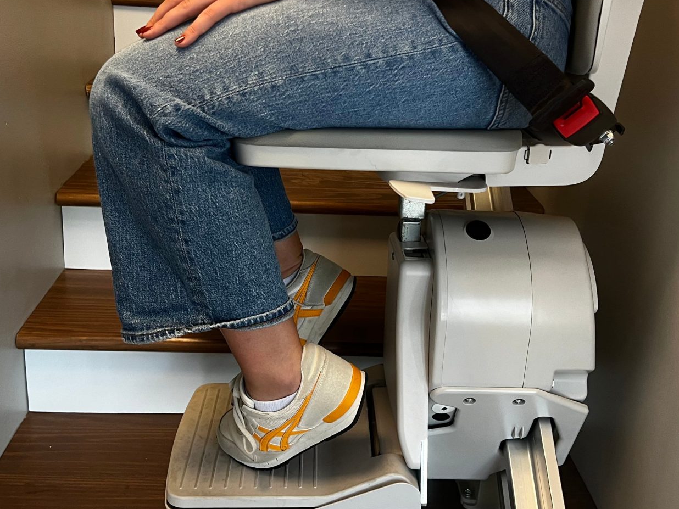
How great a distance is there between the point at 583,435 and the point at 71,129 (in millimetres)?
1005

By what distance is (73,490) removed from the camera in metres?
1.11

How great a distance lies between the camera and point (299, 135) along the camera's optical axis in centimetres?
81

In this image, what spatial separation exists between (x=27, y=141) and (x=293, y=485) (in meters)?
0.65

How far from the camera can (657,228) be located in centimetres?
101

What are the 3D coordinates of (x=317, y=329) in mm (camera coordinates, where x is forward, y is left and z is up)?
(1147, 31, -104)

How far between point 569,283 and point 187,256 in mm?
422

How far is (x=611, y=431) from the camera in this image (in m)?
1.13

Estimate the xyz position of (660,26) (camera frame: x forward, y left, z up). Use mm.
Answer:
(1024, -402, 286)

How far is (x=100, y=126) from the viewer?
0.82 meters

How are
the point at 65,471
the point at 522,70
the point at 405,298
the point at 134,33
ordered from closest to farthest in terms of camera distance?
the point at 522,70
the point at 405,298
the point at 65,471
the point at 134,33

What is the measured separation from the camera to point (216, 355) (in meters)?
1.27

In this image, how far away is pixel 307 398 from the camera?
3.16ft

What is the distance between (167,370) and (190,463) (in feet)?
0.81

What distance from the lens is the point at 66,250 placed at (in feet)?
4.70

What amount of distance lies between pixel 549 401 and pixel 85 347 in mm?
663

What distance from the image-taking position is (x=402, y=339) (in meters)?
0.96

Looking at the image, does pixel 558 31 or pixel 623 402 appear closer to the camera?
pixel 558 31

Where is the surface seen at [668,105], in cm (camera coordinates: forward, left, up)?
(99, -40, 18)

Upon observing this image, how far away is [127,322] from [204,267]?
0.44 feet

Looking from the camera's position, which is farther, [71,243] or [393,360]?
[71,243]

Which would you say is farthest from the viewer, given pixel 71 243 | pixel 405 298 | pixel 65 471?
pixel 71 243

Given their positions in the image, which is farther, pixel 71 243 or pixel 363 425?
pixel 71 243
